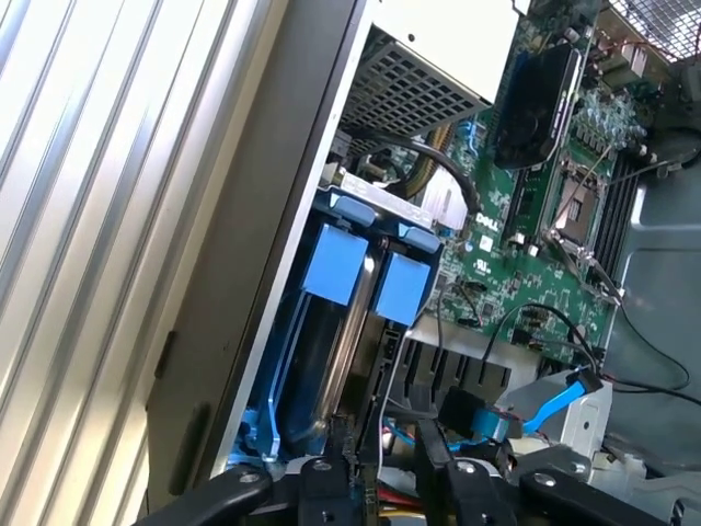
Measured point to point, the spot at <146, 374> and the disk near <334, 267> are 0.190 m apart.
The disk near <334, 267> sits 0.162 m from the camera.
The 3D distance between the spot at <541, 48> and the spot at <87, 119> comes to 0.342 m.
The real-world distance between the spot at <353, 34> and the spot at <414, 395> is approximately 0.193 m.
